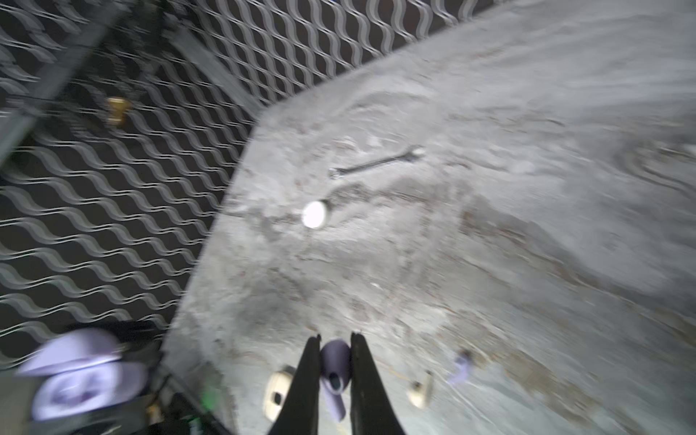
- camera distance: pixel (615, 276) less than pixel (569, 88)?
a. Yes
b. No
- a
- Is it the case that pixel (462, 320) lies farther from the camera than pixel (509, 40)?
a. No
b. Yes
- a
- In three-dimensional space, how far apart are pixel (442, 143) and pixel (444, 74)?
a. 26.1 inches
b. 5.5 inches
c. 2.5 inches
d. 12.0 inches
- b
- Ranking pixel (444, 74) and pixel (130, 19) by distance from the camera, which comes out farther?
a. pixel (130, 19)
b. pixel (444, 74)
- a
